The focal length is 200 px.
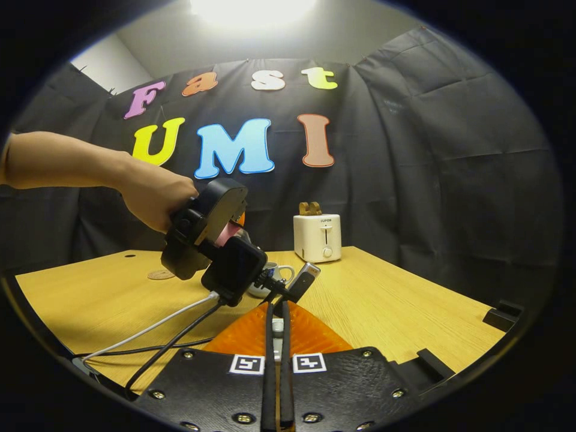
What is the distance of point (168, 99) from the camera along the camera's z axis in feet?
2.438

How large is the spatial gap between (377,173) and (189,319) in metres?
0.853

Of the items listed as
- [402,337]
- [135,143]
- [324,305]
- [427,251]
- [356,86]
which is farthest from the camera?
[356,86]

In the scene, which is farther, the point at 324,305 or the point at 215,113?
the point at 215,113

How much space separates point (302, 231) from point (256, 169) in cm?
37.2

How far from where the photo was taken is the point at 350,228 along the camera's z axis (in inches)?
31.64

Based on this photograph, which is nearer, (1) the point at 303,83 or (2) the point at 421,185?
(2) the point at 421,185

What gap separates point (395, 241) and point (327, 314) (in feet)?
1.917

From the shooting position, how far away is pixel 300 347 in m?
0.075

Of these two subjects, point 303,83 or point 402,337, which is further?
point 303,83

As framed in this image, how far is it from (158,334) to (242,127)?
884mm

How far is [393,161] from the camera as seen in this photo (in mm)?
699

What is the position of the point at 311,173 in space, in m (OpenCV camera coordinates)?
(0.101, -0.208, 0.795)

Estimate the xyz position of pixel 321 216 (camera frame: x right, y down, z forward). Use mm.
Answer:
(101, 3, 559)

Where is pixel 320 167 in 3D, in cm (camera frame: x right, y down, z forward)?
(14.5, -23.9, 80.1)

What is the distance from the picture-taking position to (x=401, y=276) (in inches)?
14.06

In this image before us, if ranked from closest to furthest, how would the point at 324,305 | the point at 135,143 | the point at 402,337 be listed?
1. the point at 402,337
2. the point at 324,305
3. the point at 135,143

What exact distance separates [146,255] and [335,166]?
3.056 ft

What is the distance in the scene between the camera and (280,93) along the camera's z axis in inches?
31.60

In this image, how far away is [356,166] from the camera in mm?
804

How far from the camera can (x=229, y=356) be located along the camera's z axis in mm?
58

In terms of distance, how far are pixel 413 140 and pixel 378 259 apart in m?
0.567

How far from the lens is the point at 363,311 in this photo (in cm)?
23.6
